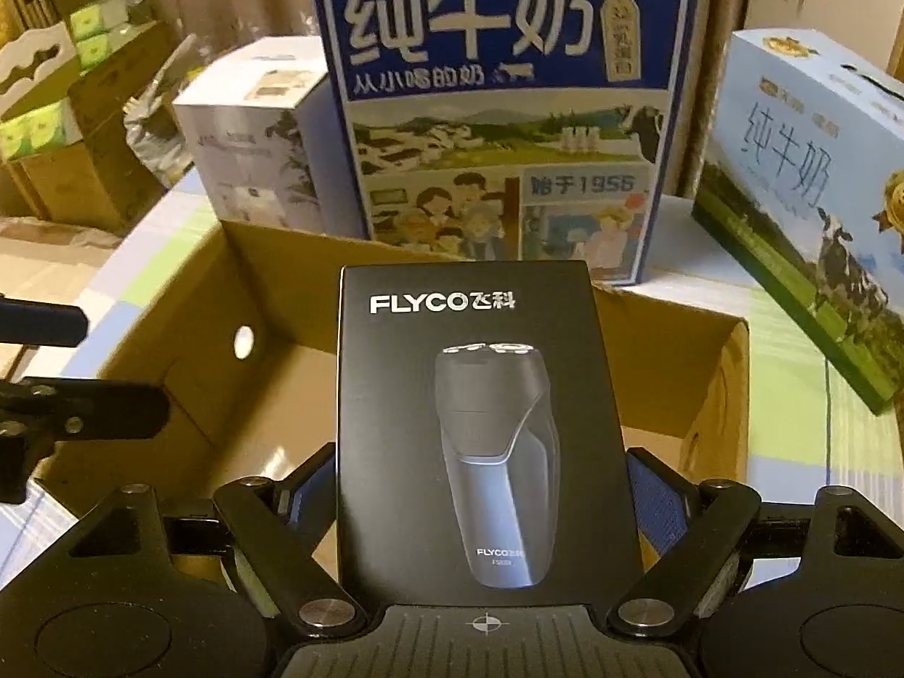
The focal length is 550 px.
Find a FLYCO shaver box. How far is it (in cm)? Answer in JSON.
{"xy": [485, 480], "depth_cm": 12.2}
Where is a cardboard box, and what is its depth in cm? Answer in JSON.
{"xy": [856, 201], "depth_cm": 32.0}
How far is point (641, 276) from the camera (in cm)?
46.5
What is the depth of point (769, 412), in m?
0.37
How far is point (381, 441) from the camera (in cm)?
12.6
